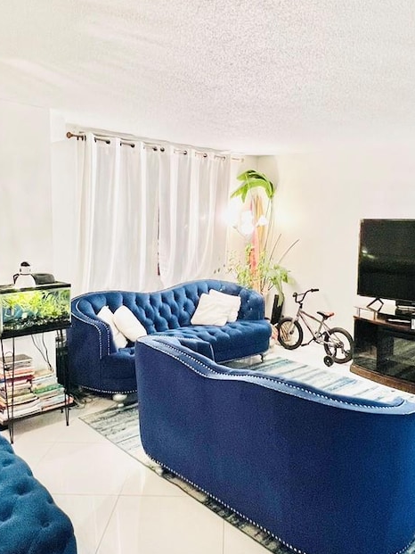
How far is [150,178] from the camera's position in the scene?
4.99 m

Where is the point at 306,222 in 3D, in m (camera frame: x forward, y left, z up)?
(5.61, -1.27, 0.70)

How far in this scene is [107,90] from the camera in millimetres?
3003

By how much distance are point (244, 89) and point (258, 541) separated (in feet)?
8.49

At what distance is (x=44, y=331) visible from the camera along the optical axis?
3.40m

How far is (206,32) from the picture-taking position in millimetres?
1964

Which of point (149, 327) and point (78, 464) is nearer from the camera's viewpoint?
point (78, 464)

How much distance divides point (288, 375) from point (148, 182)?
8.46 ft

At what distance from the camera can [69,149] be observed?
432 centimetres

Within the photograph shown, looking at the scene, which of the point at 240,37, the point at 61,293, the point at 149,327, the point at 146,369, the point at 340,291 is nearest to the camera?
the point at 240,37

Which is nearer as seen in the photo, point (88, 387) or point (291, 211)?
point (88, 387)

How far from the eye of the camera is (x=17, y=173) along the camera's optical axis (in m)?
3.54

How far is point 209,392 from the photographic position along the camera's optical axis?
230 centimetres

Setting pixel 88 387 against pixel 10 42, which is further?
pixel 88 387

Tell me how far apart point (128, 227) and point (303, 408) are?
3.37 metres

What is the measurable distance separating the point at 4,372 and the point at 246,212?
3.49 meters

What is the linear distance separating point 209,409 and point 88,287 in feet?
8.64

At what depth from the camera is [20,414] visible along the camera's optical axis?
3.32 m

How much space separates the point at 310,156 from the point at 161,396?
155 inches

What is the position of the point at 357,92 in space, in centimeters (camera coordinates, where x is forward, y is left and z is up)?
(284, -100, 122)

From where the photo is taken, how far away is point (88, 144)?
438cm

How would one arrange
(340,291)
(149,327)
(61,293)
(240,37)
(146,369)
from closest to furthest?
1. (240,37)
2. (146,369)
3. (61,293)
4. (149,327)
5. (340,291)

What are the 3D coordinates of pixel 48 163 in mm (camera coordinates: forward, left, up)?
(3698, 1308, 938)
